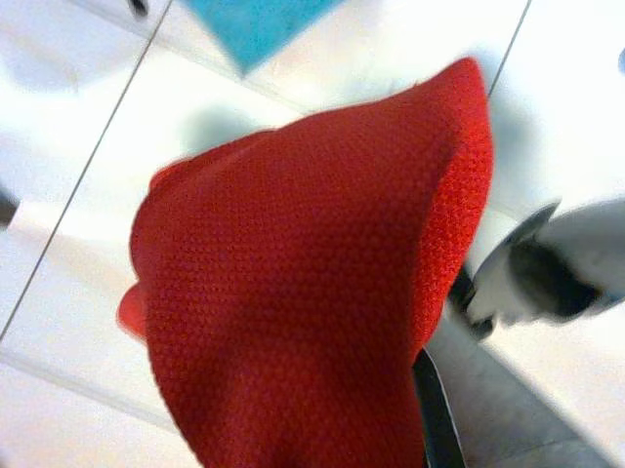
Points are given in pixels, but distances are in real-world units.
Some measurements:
From pixel (532,22), how far is pixel (82,263)?
904 mm.
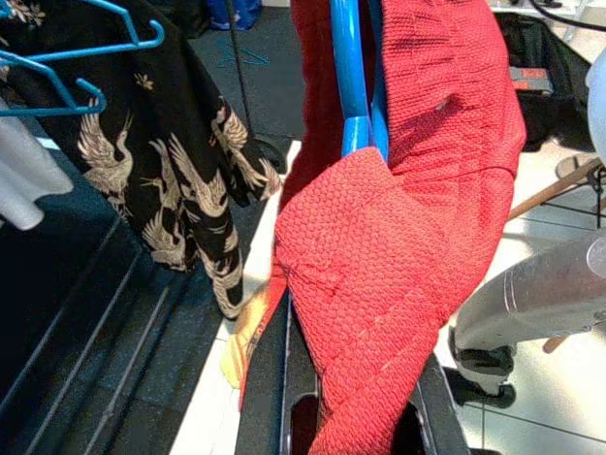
From pixel (199,218), how far is pixel (48,54)?
317 mm.
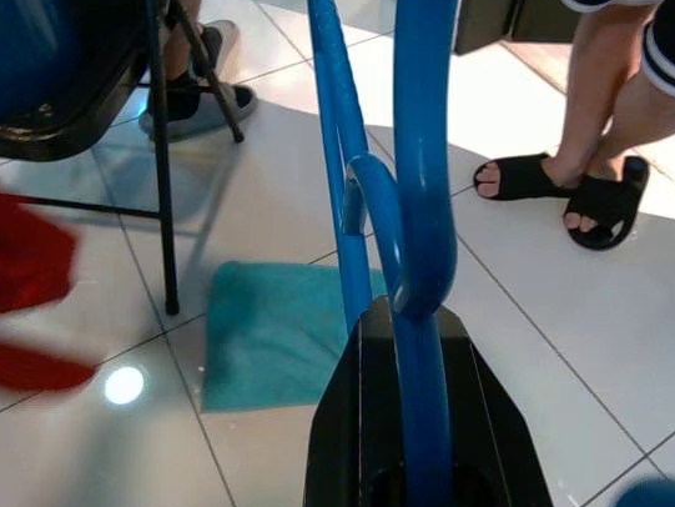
From pixel (354,351), how far is pixel (271,359)?
786 mm.
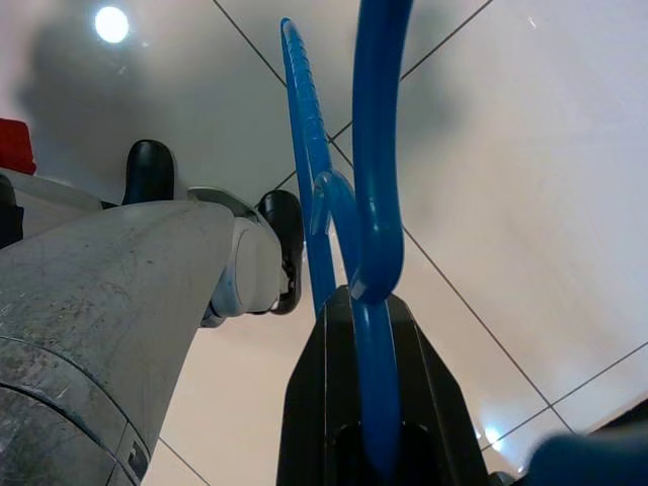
From pixel (444,157), how far is pixel (579,420)?
513 mm.
